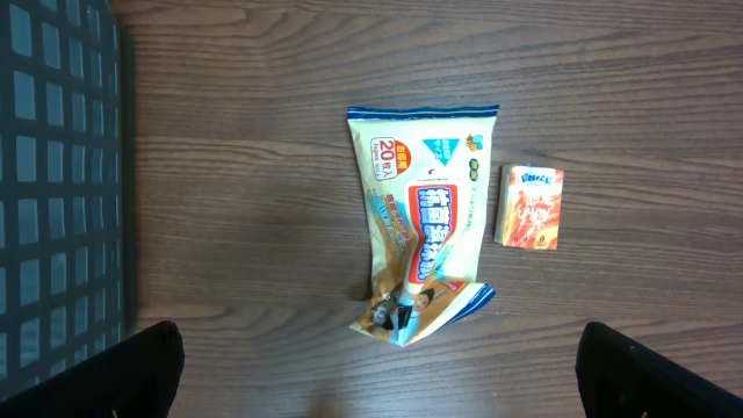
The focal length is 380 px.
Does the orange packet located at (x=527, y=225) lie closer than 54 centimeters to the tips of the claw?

yes

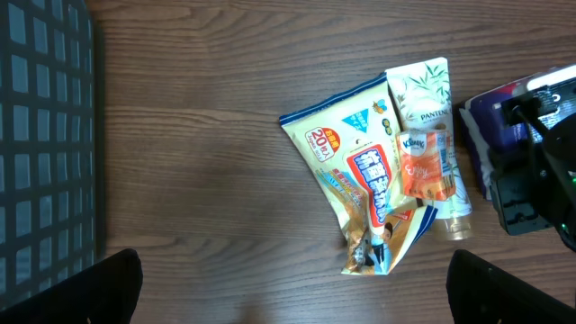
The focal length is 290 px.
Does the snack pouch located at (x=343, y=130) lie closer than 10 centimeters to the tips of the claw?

no

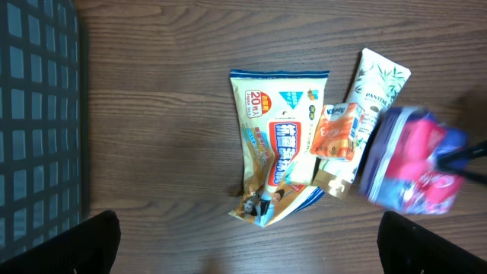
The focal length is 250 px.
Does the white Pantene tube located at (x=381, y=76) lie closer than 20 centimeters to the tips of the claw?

no

